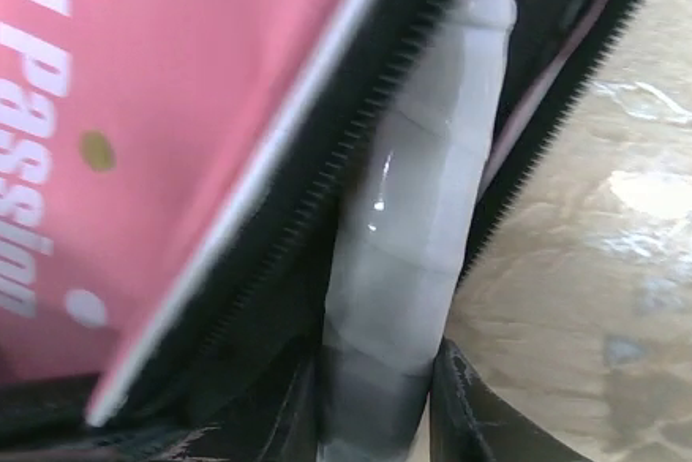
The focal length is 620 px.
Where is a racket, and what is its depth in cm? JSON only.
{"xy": [384, 284], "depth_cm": 12.2}
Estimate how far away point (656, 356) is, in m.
0.15
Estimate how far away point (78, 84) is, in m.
0.12
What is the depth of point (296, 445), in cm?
8.6
